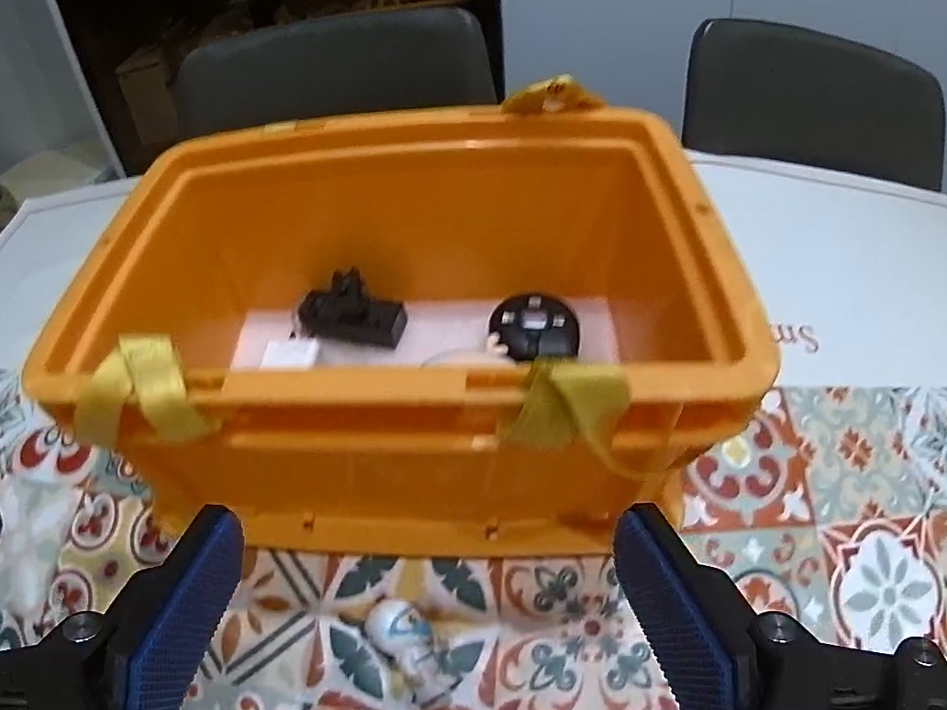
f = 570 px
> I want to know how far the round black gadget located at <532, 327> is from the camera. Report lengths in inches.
12.8 in
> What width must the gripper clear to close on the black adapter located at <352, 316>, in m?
0.047 m
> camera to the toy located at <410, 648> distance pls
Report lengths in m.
0.229 m
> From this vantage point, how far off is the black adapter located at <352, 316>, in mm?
349 mm
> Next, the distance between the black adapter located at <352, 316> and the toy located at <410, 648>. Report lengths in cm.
20.1 cm
